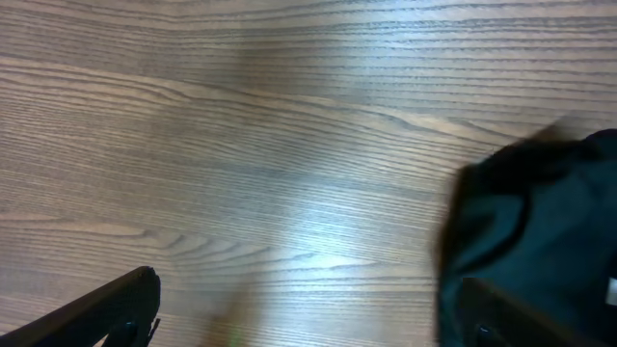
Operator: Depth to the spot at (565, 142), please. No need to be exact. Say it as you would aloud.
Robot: Twenty-eight centimetres.
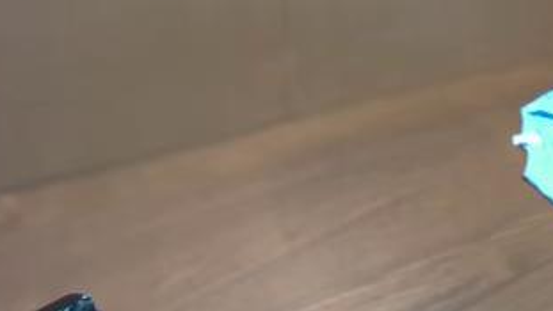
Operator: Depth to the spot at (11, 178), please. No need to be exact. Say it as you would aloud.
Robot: Ninety-one centimetres.
